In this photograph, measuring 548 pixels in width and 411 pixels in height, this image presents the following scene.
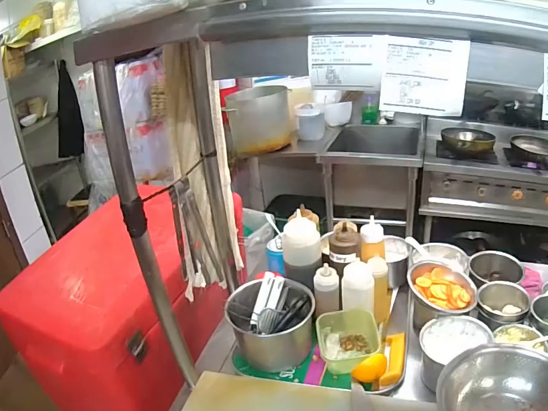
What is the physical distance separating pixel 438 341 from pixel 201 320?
1.895 ft

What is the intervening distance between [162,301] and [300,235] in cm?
30.0

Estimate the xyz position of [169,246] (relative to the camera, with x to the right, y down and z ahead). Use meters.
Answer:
(-0.267, 0.095, 1.019)

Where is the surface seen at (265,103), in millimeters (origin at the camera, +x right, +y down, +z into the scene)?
(-53, -476, 1895)

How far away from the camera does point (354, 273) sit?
77.9cm

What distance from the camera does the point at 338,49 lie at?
377 mm

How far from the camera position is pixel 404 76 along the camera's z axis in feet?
1.20

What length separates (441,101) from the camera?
1.177 feet

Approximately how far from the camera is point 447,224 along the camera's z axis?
205.8cm

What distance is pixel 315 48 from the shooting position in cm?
38.4

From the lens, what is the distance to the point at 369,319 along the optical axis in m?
0.77

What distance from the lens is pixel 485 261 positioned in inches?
35.22

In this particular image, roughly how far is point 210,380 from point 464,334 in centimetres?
50.6

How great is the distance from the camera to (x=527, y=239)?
206.5cm

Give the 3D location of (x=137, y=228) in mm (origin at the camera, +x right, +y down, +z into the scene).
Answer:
(-210, 29, 602)
